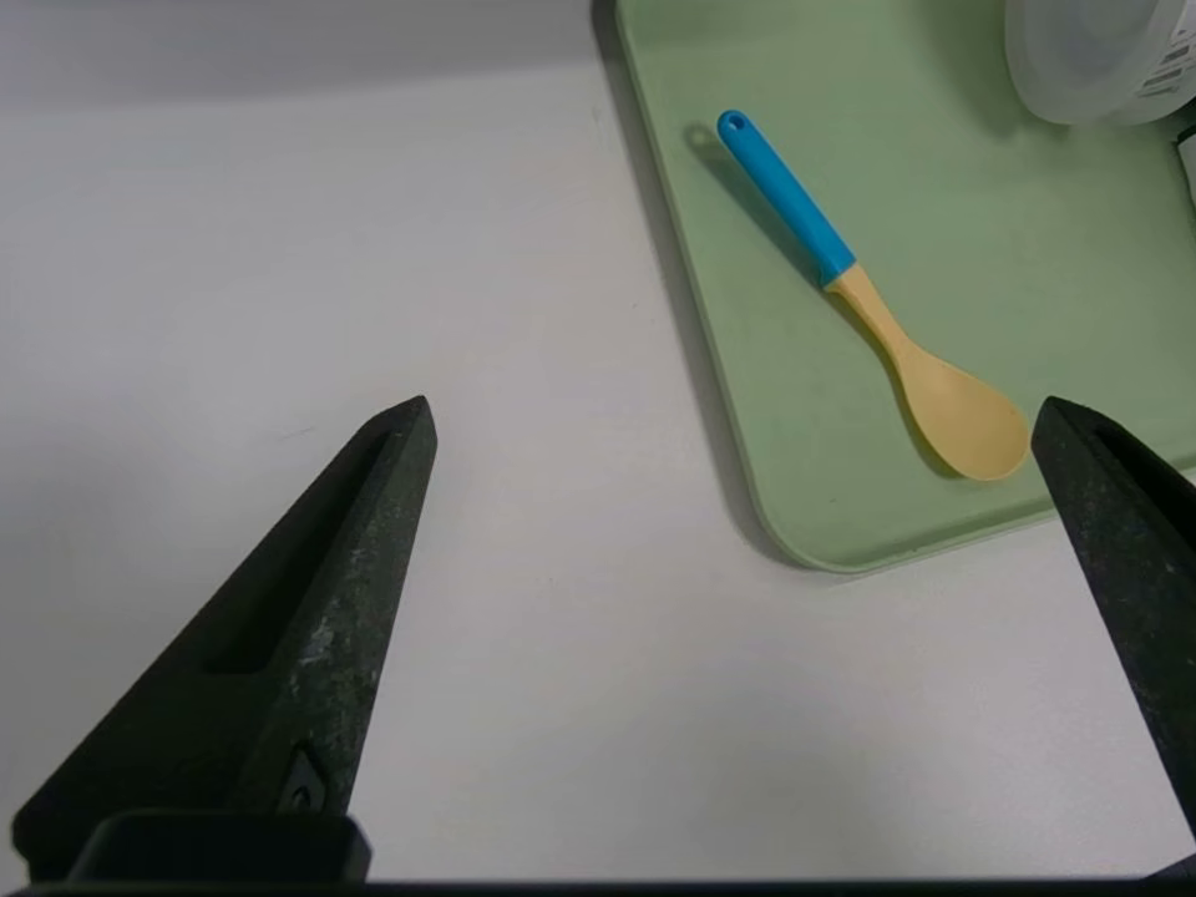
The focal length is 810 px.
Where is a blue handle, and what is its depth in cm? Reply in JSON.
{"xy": [754, 153], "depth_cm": 31.5}
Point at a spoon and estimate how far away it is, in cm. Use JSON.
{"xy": [964, 415], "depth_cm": 32.6}
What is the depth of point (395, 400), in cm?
28.2
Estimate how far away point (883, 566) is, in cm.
30.0
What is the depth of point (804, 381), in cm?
31.9
